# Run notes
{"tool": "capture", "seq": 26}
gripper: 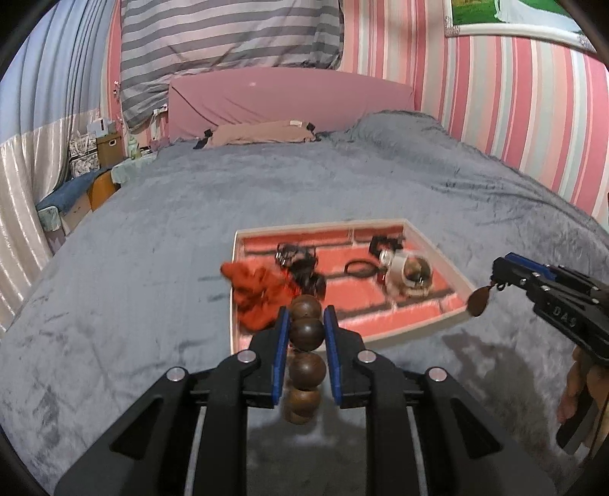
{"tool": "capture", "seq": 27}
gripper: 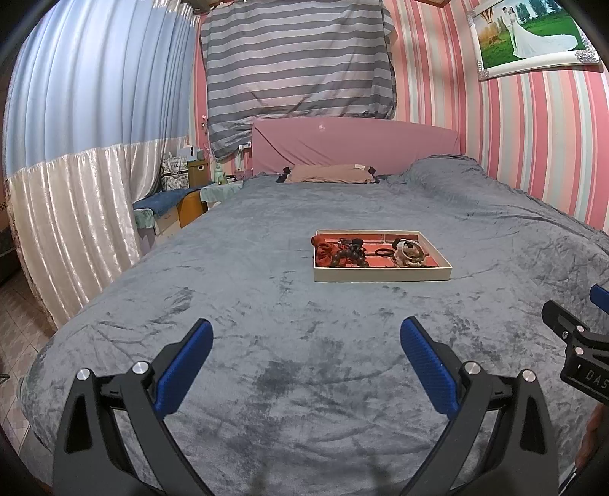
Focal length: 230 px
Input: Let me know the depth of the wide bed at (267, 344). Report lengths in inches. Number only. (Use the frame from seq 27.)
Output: 13.6
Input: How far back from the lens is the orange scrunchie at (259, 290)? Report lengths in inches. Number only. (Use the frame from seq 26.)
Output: 10.0
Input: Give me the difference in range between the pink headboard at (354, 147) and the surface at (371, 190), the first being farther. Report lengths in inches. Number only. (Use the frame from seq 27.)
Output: 18.7
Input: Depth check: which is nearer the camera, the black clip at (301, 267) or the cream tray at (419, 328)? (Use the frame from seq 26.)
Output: cream tray
